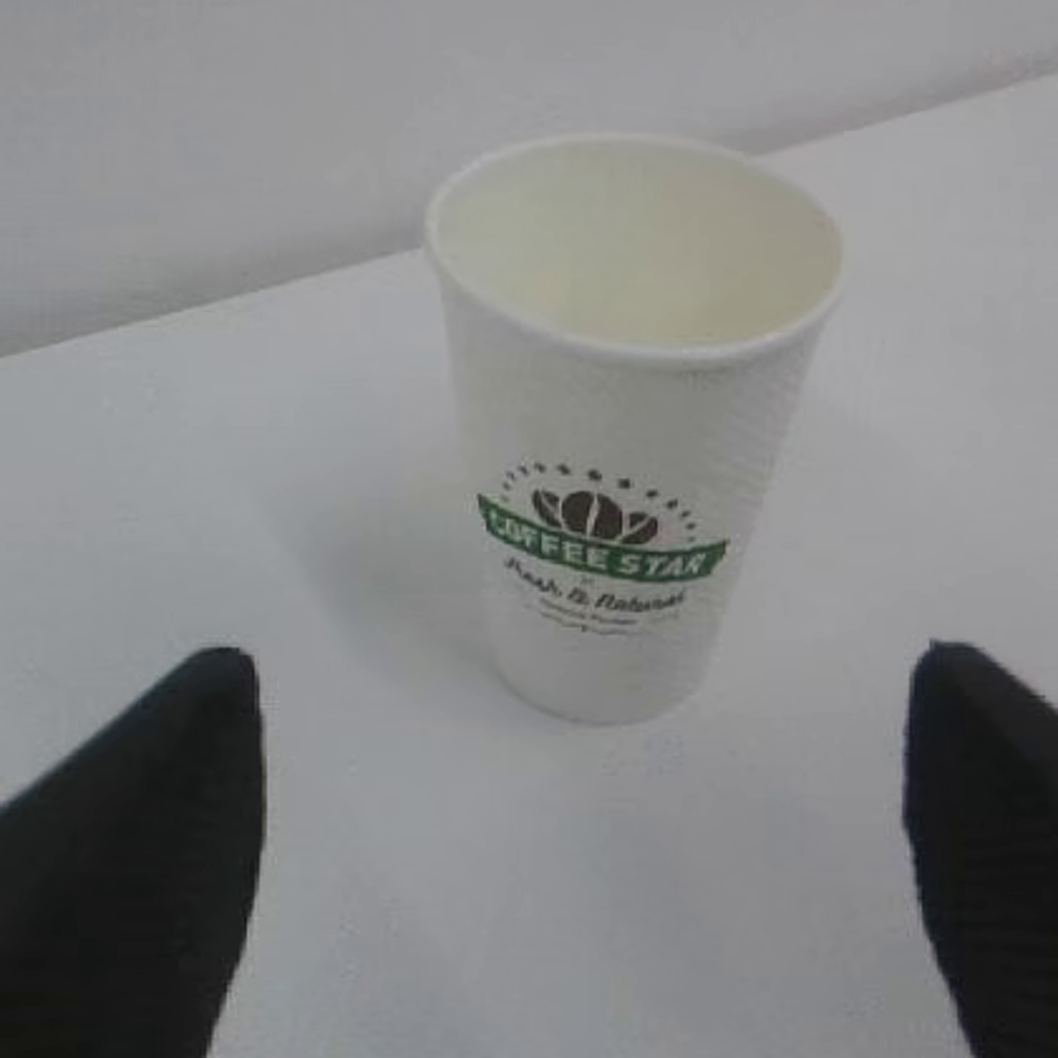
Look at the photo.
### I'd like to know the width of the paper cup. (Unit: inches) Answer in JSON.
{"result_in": 2.7}

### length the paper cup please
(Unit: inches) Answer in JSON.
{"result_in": 5.0}

